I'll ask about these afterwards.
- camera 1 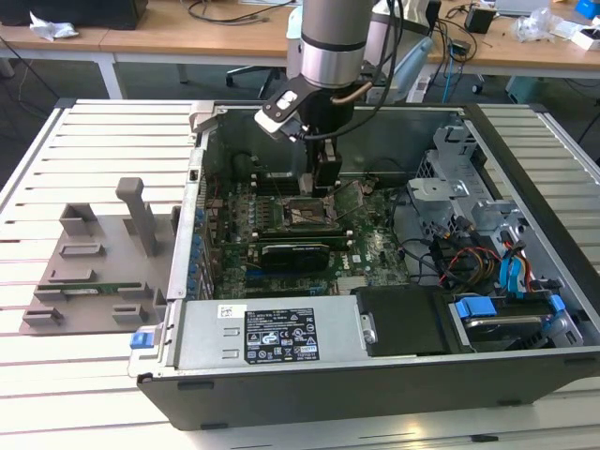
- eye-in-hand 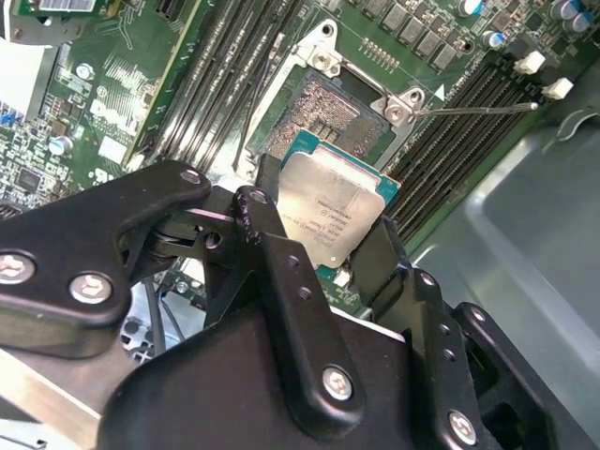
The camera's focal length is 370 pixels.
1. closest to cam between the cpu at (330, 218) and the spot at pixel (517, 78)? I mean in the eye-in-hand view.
The cpu at (330, 218)
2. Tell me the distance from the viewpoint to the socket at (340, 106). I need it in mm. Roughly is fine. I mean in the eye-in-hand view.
194 millimetres
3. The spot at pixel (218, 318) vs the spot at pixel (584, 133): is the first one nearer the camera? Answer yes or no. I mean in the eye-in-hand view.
Yes
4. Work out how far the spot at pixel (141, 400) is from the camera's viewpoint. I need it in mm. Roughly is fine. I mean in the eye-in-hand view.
52 millimetres
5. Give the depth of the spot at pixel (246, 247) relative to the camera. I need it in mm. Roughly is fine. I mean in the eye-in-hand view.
95 millimetres
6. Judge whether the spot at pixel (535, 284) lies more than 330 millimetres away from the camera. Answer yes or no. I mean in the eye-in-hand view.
No
